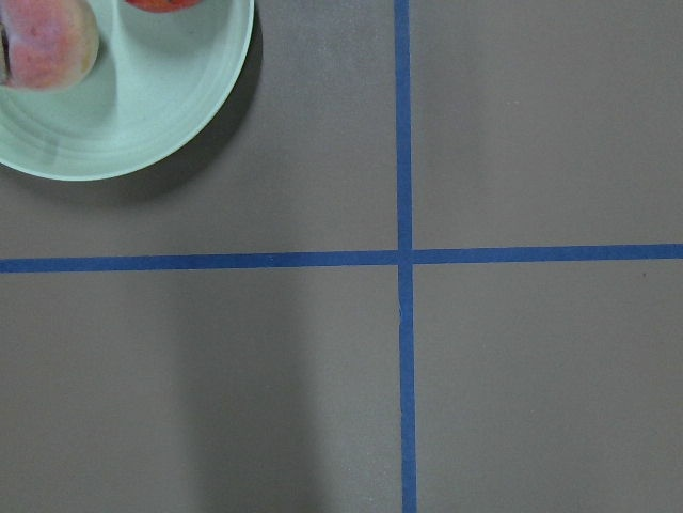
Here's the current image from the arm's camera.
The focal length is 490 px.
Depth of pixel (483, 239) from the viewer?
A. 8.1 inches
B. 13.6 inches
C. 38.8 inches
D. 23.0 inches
B. 13.6 inches
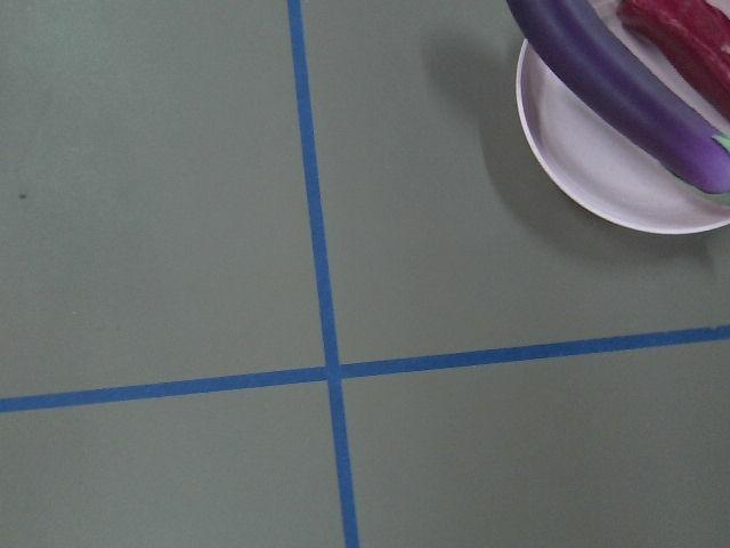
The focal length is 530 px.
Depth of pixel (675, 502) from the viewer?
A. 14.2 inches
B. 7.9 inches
A. 14.2 inches
